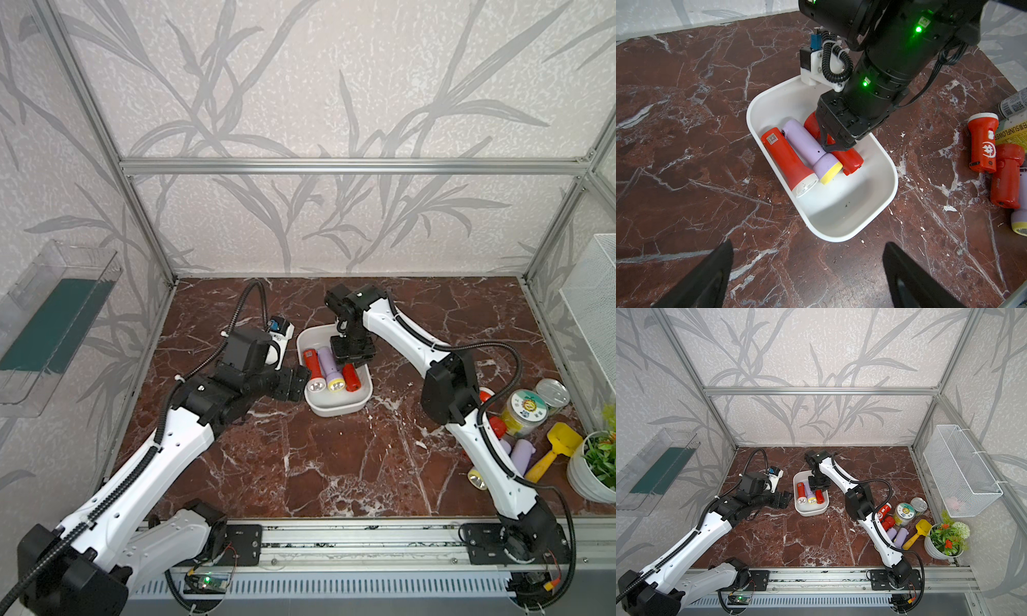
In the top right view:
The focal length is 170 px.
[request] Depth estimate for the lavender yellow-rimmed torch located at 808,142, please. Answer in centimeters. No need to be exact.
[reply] 30 centimeters or so.
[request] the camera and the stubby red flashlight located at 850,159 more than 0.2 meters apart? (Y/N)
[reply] Y
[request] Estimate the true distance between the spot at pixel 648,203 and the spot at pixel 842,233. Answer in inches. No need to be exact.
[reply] approx 12 inches
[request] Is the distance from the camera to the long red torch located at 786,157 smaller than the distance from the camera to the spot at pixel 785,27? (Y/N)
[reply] Y
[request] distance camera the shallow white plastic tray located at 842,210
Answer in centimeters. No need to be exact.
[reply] 30 centimeters from the camera.
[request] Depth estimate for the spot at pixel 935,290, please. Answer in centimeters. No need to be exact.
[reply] 7 centimeters from the camera.
